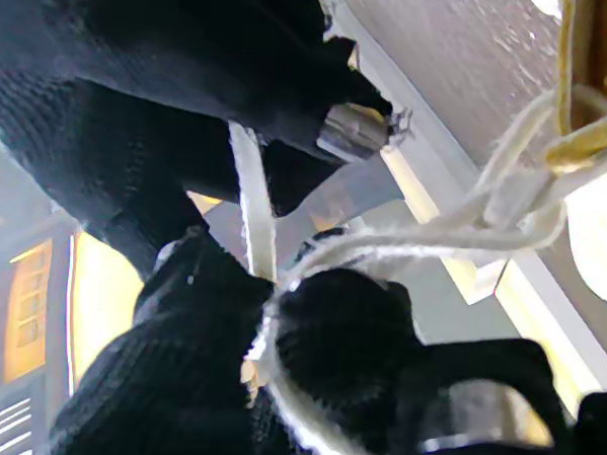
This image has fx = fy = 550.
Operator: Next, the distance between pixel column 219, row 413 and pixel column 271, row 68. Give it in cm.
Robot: They're about 6.4cm apart.
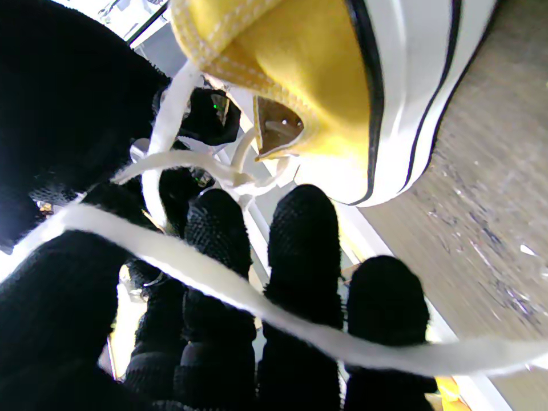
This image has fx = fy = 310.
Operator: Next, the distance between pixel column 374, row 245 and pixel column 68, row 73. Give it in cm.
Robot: They're about 45.8cm apart.
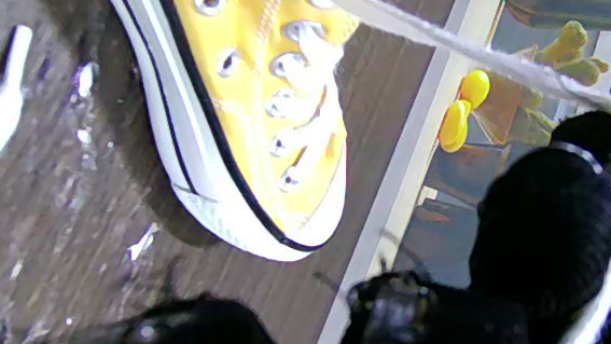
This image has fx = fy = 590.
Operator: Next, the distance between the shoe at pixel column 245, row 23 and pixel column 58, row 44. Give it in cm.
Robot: They're about 5.2cm apart.
